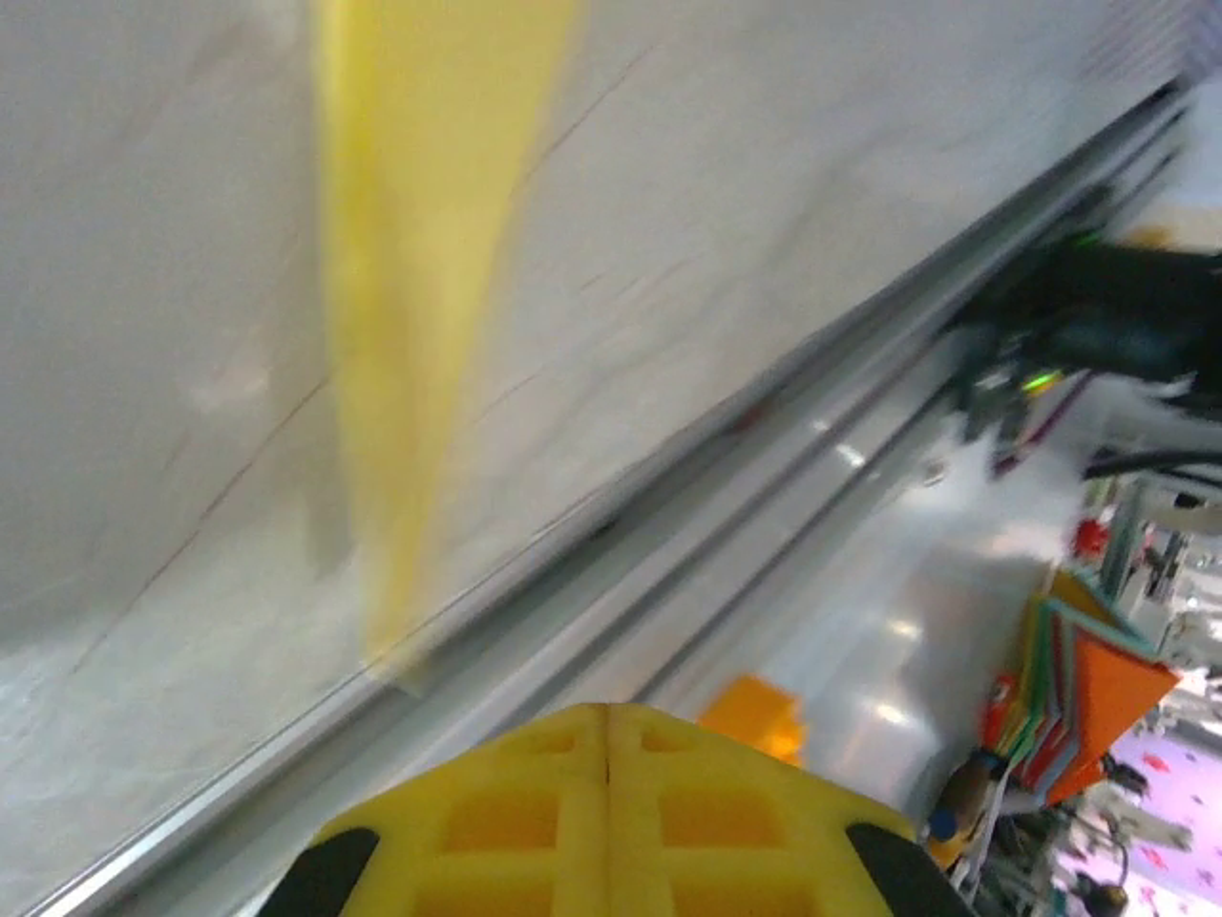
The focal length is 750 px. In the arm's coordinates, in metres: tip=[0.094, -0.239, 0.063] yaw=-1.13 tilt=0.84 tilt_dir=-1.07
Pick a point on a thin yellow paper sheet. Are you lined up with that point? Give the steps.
Thin yellow paper sheet: pixel (440, 86)
Where the gripper would land, going straight down: (368, 589)
Error right in the image ≈ 0.022 m
Error up in the image ≈ 0.076 m
Image right, in the arm's axes = (cos(yaw), sin(yaw)) = (cos(-1.13), sin(-1.13)) = (0.427, -0.904)
Image up, in the arm's axes = (-sin(yaw), cos(yaw)) = (0.904, 0.427)
Move = error right * image right + error up * image up = 0.022 * (0.427, -0.904) + 0.076 * (0.904, 0.427) = (0.078, 0.013) m
New position = tip + move = (0.094, -0.239) + (0.078, 0.013) = (0.172, -0.226) m
Distance to move = sqrt(0.078^2 + 0.013^2) = 0.079 m
Lined up (within 0.02 m)? 0.079 >= 0.02, so no
